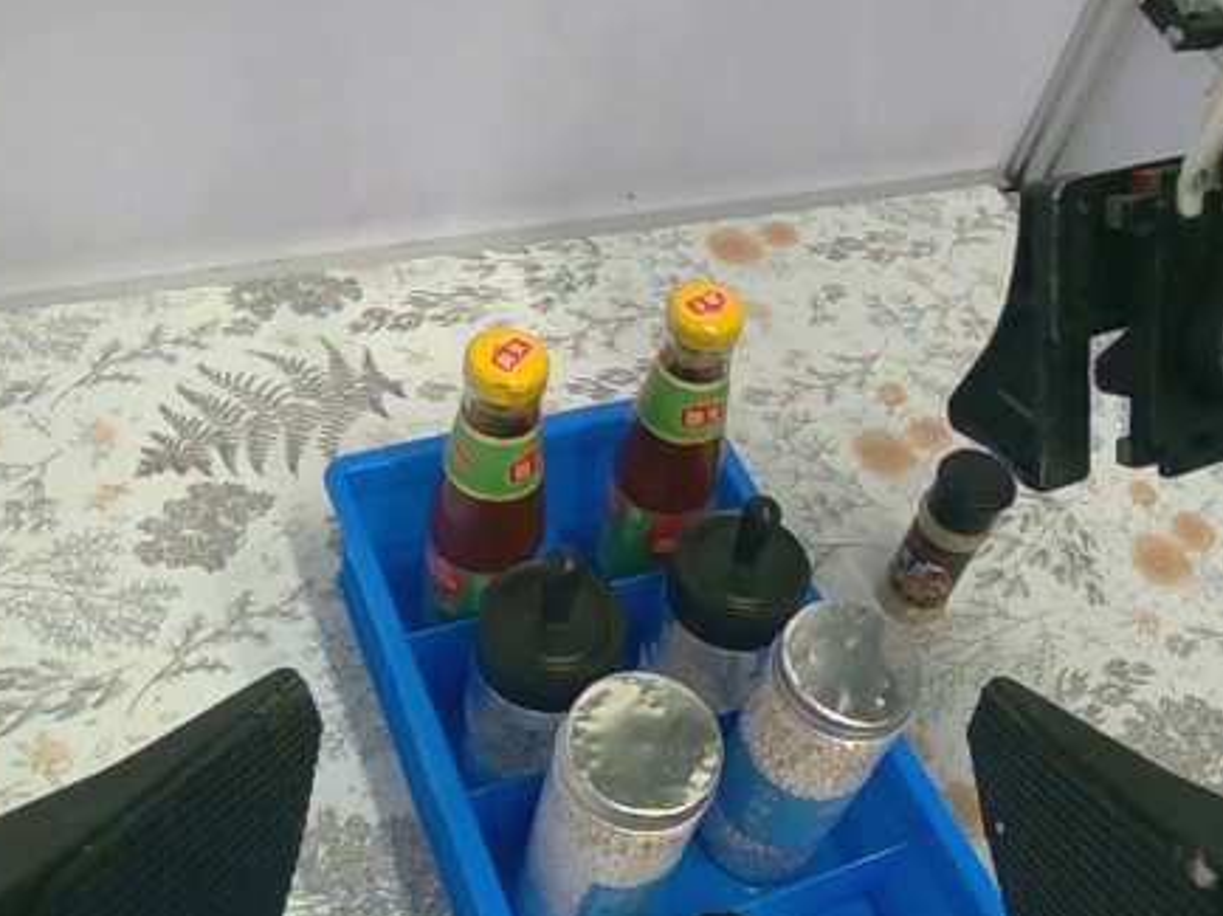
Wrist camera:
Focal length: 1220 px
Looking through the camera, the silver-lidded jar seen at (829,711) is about 44.4 cm away.
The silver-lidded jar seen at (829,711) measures 5.6 cm across.
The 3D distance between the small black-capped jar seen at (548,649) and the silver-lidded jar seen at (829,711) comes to 11.6 cm.
